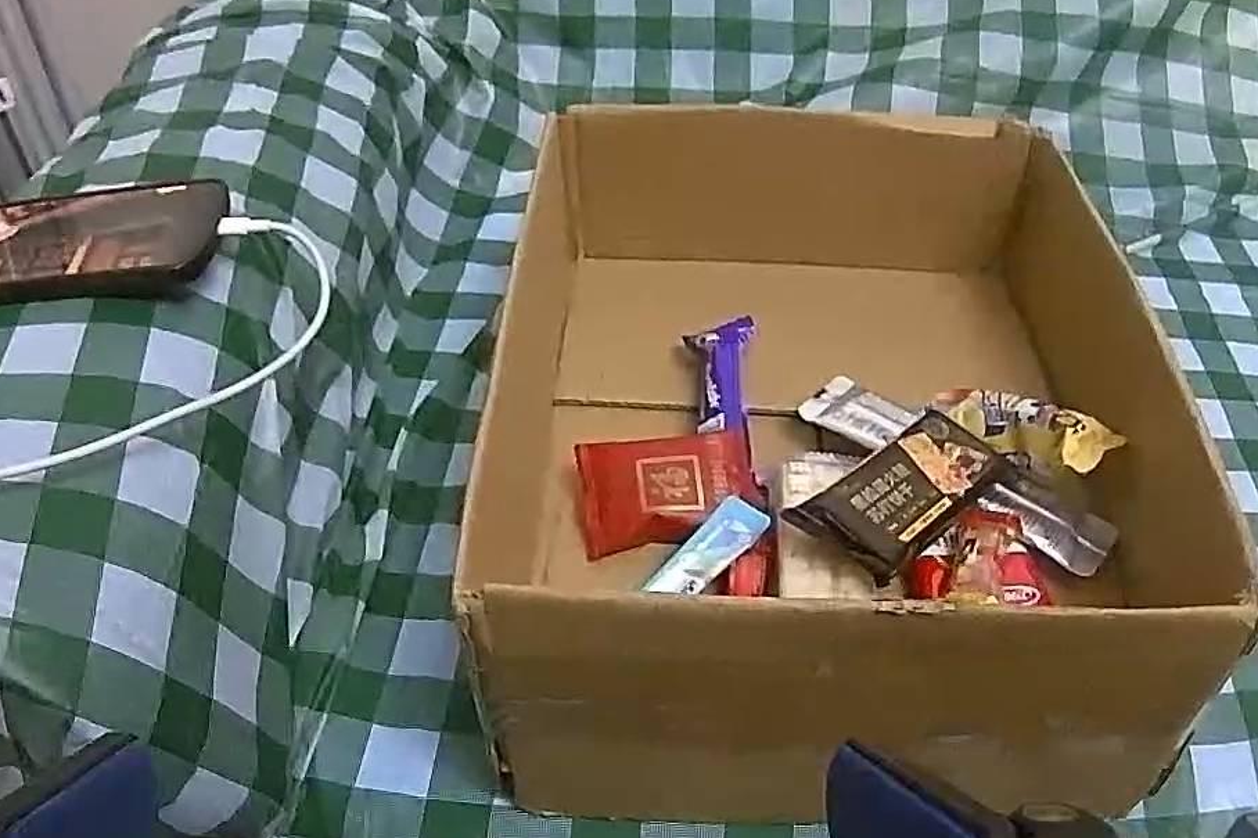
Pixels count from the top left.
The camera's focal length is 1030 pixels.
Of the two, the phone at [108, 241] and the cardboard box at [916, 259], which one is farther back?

cardboard box

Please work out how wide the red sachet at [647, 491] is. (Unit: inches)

1.9

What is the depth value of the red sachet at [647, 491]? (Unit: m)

0.449

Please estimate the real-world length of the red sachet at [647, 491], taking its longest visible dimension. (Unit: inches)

3.1

